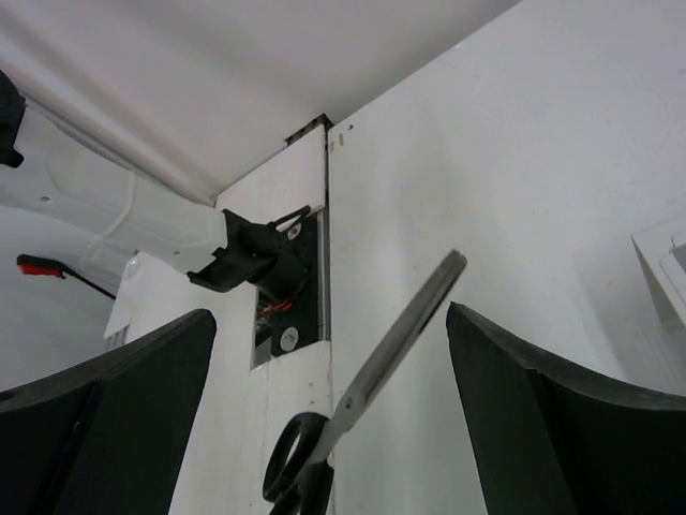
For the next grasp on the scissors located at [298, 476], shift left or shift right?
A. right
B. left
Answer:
B
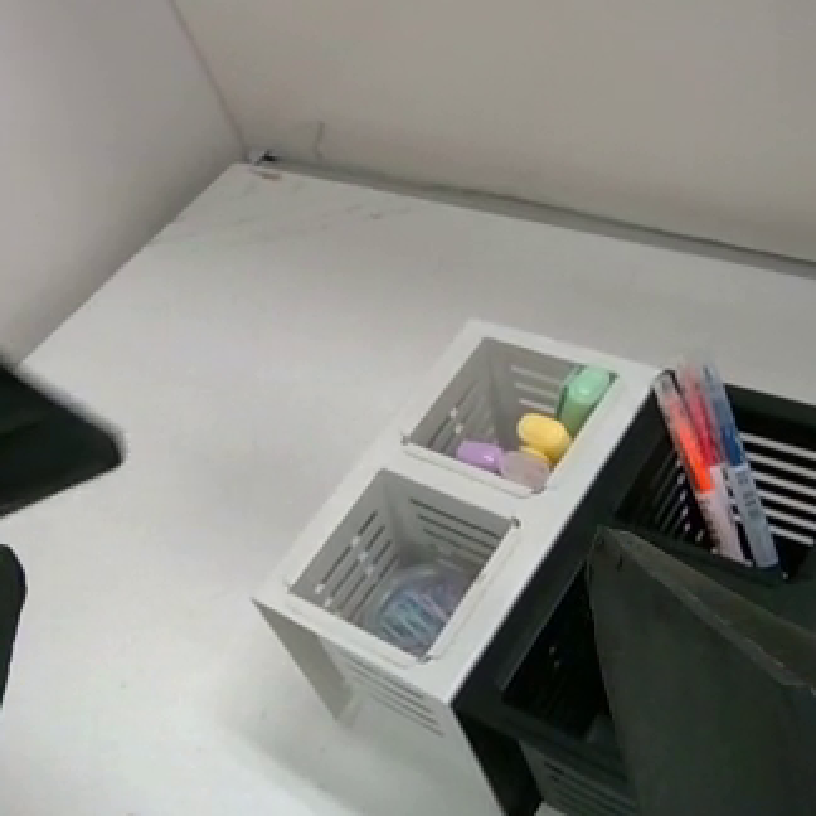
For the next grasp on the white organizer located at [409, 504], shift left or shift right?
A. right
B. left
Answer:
A
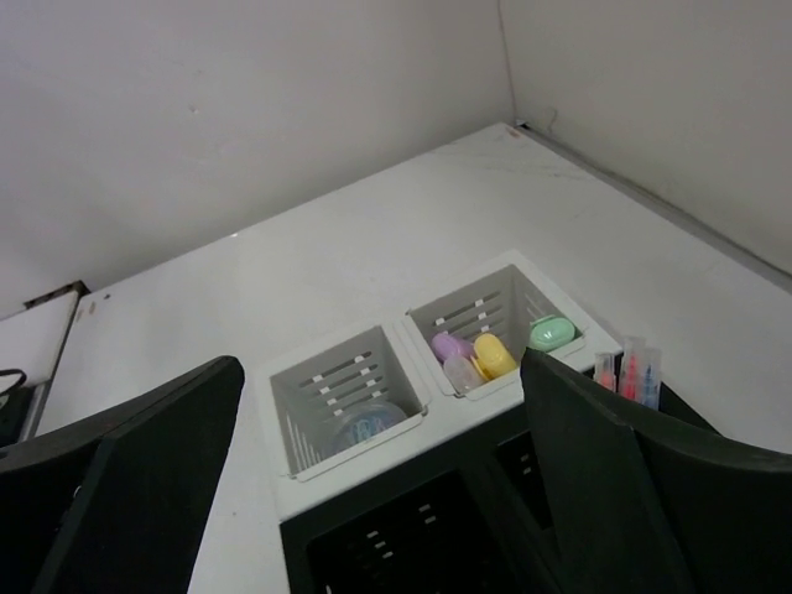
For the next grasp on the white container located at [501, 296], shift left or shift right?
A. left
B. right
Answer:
B
